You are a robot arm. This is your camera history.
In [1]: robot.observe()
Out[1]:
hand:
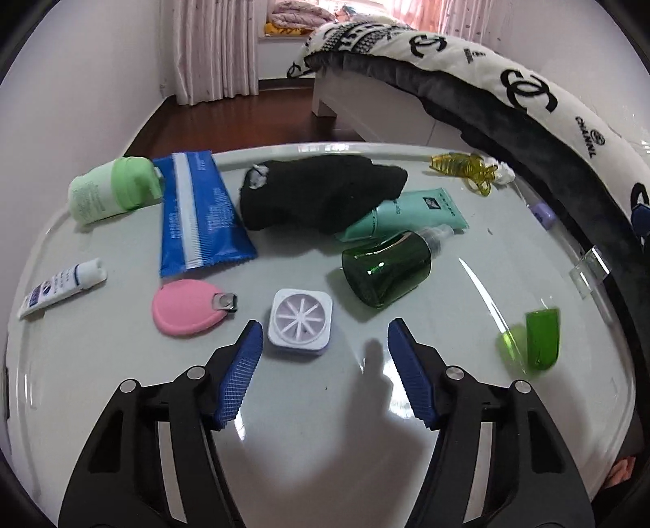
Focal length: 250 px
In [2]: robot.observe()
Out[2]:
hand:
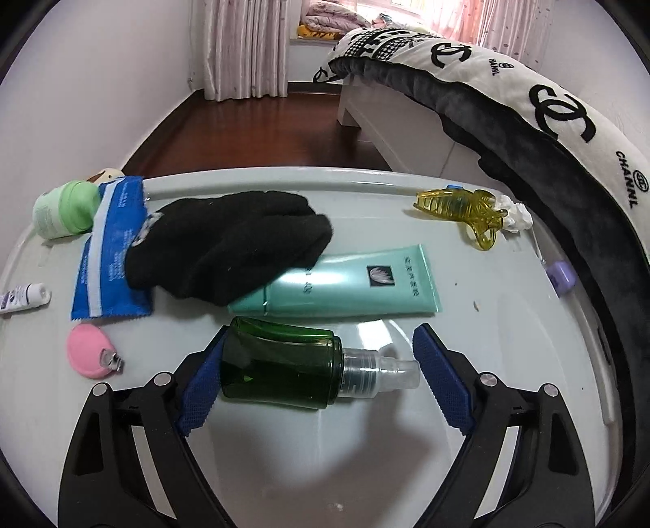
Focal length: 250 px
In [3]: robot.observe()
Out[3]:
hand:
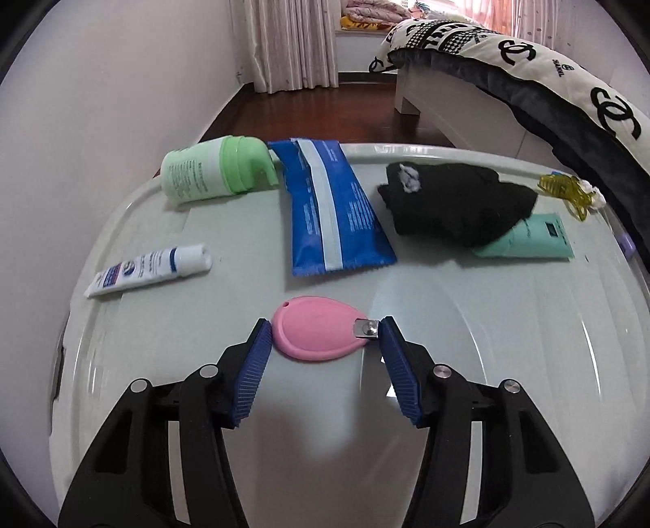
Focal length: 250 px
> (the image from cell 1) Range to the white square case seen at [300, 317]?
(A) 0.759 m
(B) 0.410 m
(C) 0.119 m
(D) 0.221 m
C
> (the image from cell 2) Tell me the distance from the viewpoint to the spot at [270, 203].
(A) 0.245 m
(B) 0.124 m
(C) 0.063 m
B
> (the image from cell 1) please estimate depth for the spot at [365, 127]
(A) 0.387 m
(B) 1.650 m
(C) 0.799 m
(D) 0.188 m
C
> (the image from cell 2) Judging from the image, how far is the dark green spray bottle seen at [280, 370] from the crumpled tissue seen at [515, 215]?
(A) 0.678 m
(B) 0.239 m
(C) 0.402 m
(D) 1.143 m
B
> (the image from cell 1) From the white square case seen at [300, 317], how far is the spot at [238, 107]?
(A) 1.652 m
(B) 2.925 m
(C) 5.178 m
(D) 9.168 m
A
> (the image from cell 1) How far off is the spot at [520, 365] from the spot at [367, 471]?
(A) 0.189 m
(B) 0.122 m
B
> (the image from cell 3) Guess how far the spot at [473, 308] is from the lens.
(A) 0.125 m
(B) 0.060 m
A
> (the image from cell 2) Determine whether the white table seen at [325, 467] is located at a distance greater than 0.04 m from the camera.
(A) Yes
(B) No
A
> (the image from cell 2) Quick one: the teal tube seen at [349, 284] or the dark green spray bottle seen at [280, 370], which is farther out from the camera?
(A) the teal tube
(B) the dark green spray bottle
A
